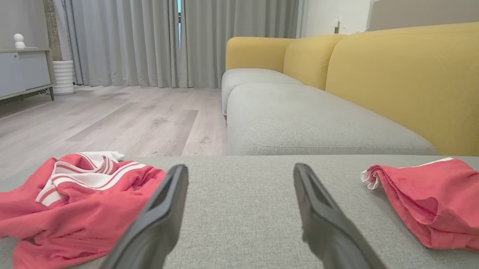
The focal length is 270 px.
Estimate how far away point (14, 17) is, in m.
2.50
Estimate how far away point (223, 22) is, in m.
3.47
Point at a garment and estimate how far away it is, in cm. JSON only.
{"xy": [73, 208], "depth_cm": 23.9}
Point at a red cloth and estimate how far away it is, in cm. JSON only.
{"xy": [461, 212], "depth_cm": 27.7}
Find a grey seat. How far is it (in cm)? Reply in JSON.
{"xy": [286, 118], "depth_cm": 84.4}
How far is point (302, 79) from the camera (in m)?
2.11
